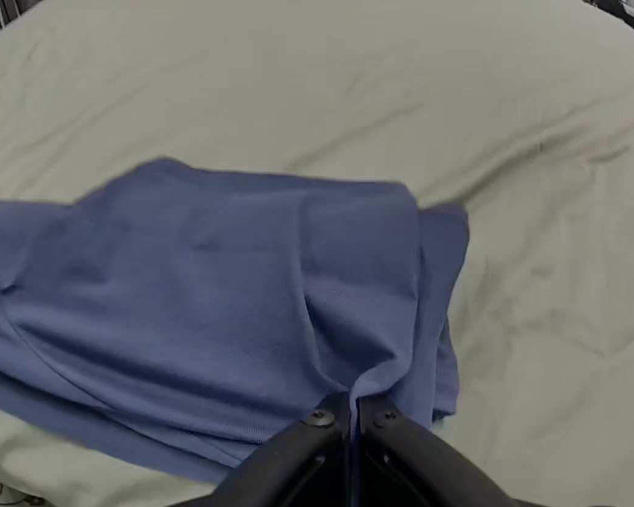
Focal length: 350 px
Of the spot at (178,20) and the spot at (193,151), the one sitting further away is the spot at (178,20).
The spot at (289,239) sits 6 inches from the camera.
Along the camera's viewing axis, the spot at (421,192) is 8 inches out.
